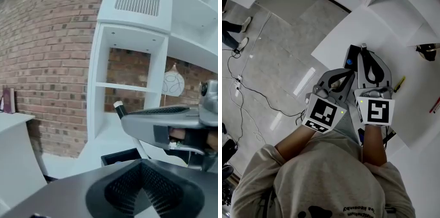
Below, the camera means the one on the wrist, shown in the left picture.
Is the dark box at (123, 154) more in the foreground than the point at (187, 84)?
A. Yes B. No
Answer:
A. Yes
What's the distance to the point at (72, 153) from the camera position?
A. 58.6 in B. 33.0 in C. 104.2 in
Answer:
B. 33.0 in
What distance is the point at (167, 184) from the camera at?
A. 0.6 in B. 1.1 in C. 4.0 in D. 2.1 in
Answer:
D. 2.1 in
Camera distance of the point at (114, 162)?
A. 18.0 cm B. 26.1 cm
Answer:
A. 18.0 cm
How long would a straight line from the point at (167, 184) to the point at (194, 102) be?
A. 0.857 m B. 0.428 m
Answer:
A. 0.857 m
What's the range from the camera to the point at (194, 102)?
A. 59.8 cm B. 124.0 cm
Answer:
A. 59.8 cm
